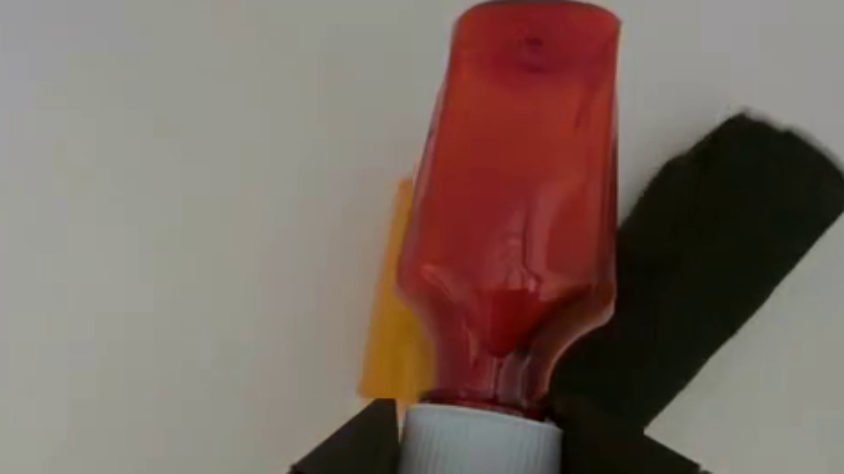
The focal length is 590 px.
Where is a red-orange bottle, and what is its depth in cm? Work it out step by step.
Position in the image: (507, 249)
Edges: (399, 263), (612, 268)
Apparent span = sqrt((612 - 399)^2 + (268 - 263)^2) = 213 px
Real span: about 3.6 cm
Depth = focal length * real span / apparent span = 590 * 3.6 / 213 = 10.0 cm
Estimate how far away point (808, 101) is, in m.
0.188
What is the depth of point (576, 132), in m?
0.097
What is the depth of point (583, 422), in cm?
9.2
